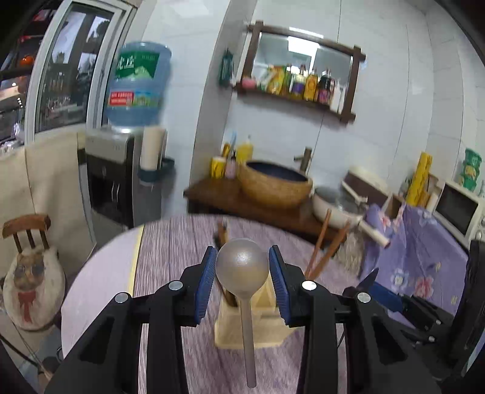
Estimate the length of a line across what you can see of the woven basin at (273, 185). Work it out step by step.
Real span ≈ 34.7 cm
Edge pixels: (238, 174), (307, 196)
Apparent span = √((307 - 238)² + (196 - 174)²) = 72 px
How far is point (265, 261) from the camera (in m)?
0.126
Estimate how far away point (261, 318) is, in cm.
21.4
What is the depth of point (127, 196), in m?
0.677
